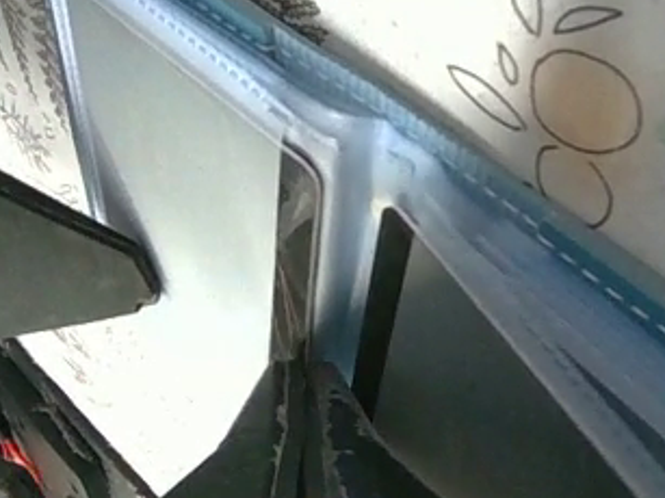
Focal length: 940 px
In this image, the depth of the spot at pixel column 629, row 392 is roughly 9.7 centimeters.
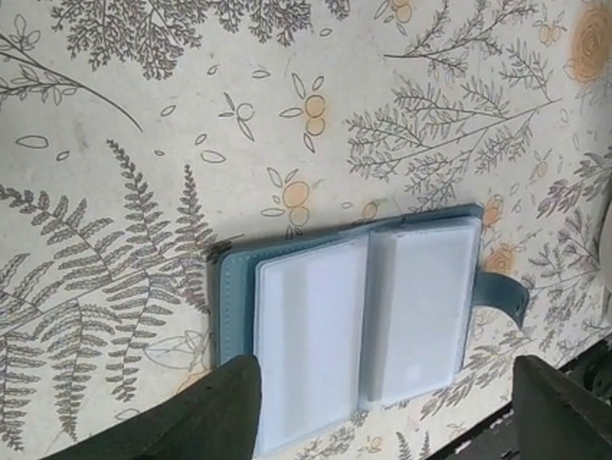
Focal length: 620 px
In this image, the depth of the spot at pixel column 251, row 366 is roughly 14.0 centimeters.
